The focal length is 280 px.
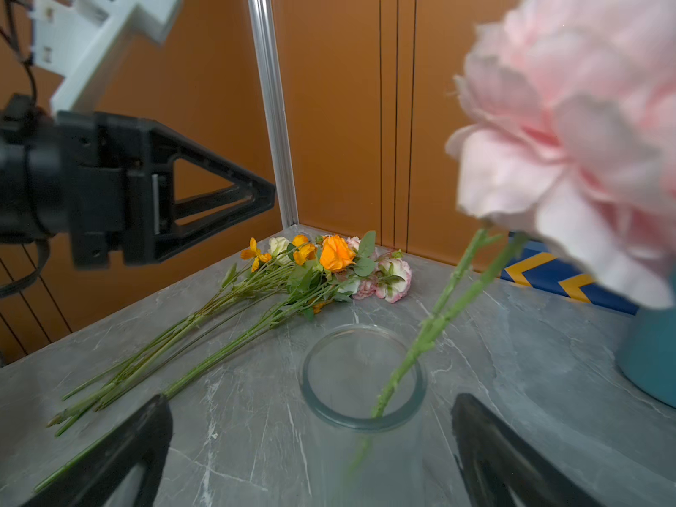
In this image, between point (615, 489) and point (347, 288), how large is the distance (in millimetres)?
352

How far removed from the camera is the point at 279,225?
3.097ft

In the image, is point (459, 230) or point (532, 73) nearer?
point (532, 73)

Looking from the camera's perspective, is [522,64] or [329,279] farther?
[329,279]

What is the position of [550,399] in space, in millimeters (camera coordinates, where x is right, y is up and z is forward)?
(246, -159, 363)

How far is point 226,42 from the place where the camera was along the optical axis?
0.670 metres

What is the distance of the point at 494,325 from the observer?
0.471 meters

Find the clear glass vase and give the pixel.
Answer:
(303, 373)

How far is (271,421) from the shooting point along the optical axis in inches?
13.64

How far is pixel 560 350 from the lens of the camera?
0.425m

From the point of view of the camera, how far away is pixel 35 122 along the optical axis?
0.121 meters

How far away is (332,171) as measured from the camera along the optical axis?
78.6 centimetres

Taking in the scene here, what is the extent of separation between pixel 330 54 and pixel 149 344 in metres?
0.679

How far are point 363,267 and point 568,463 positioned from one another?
312 millimetres

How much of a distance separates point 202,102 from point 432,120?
1.756 ft

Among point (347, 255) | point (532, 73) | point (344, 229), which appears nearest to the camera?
point (532, 73)

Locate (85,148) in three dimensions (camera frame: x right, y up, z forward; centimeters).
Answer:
(-10.4, 4.1, 10.7)

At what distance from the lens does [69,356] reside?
45.4cm
